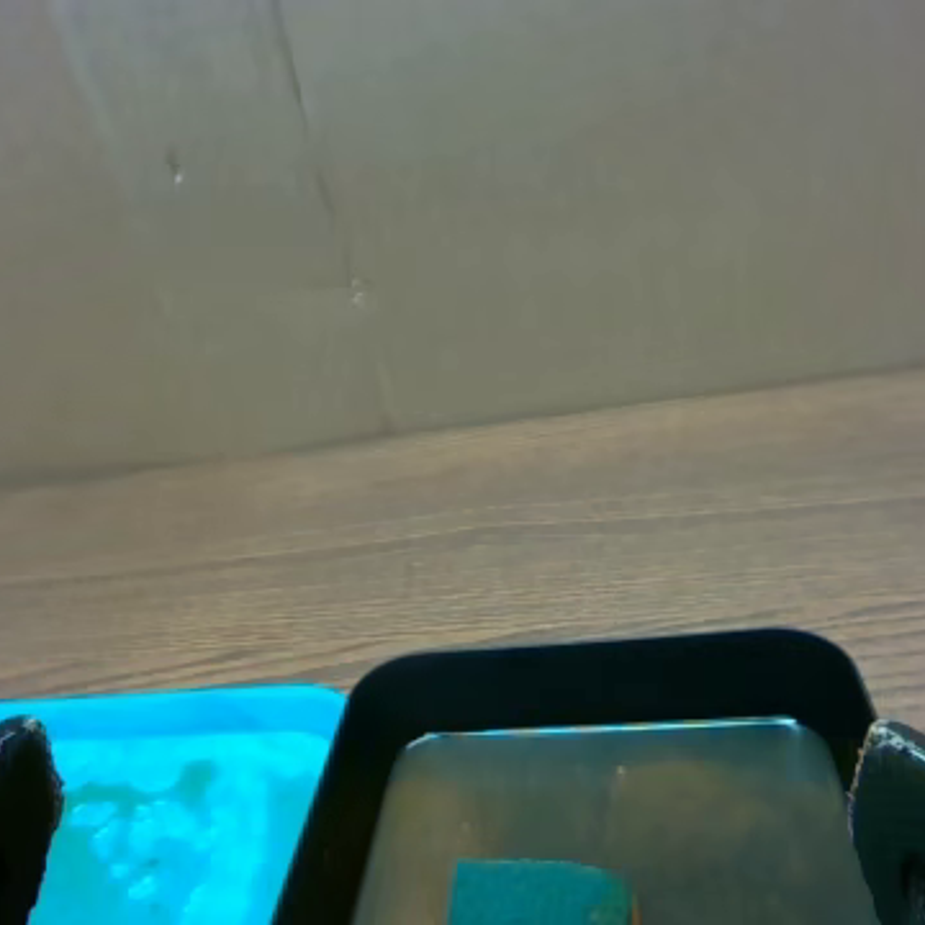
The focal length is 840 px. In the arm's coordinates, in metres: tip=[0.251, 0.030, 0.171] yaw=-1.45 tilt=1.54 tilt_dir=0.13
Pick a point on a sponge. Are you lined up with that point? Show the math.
Sponge: at (556, 887)
Going straight down, the gripper lands: below the picture
Offset right in the picture ≈ 0.000 m
Offset up in the picture ≈ 0.095 m
Picture right, in the arm's axes = (cos(yaw), sin(yaw)) = (cos(-1.45), sin(-1.45)) = (0.121, -0.993)
Picture up, in the arm's axes = (-sin(yaw), cos(yaw)) = (0.993, 0.121)
Move = offset right × picture right + offset up × picture up = 0.000 × (0.121, -0.993) + 0.095 × (0.993, 0.121) = (0.094, 0.011) m
Target = tip + move = (0.251, 0.030) + (0.094, 0.011) = (0.345, 0.041) m
Length of the move = √(0.094² + 0.011²) = 0.095 m
Lined up (within 0.02 m)? 0.095 ≥ 0.02, so no
